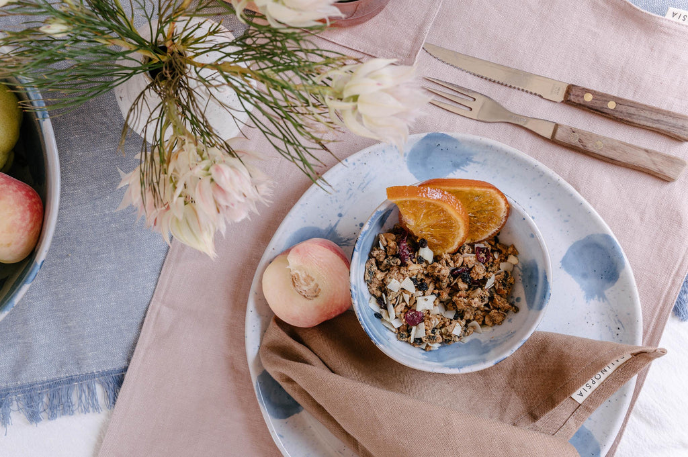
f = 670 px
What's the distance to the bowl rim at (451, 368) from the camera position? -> ~44.8 cm
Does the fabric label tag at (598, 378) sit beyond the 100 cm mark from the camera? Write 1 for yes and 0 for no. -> 0
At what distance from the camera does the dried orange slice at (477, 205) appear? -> ~45.7 cm
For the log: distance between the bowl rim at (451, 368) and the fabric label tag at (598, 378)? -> ~10.7 cm
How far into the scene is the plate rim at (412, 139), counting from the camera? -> ~50.5 cm
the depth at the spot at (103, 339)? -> ~53.5 cm
